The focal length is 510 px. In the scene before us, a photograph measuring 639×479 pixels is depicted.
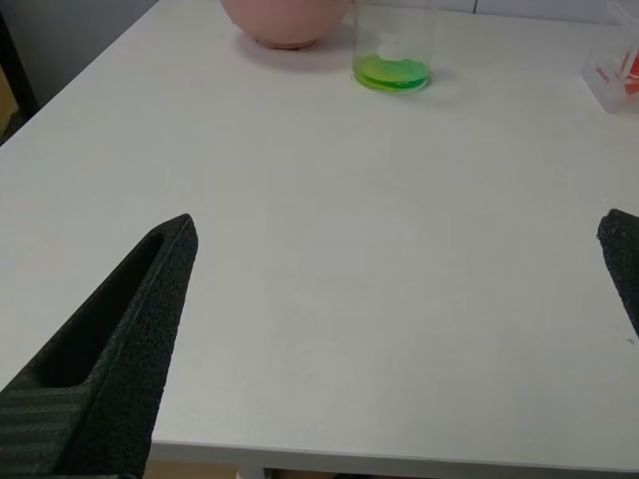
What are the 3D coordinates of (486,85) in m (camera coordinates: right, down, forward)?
(0.161, -0.147, 0.474)

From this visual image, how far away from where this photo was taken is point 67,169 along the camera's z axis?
1.221 ft

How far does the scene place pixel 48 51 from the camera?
76.4 cm

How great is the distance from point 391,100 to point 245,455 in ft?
1.077

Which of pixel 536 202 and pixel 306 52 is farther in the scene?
pixel 306 52

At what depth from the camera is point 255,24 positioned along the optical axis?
1.680 ft

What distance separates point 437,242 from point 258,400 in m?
0.149

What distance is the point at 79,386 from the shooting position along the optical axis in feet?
0.250

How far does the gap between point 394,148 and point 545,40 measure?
0.291m

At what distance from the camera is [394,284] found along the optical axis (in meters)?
0.289

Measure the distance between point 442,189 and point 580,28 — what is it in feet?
1.266

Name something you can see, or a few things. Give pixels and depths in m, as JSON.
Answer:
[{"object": "pink bowl", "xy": [284, 12], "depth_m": 0.491}]

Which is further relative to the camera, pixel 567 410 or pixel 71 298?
pixel 71 298

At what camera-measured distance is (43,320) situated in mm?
272

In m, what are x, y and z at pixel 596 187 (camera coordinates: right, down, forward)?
(0.205, -0.039, 0.360)

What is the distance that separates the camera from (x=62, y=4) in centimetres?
71.2

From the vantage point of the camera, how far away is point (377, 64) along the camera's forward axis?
0.465 meters

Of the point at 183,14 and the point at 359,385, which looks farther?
the point at 183,14
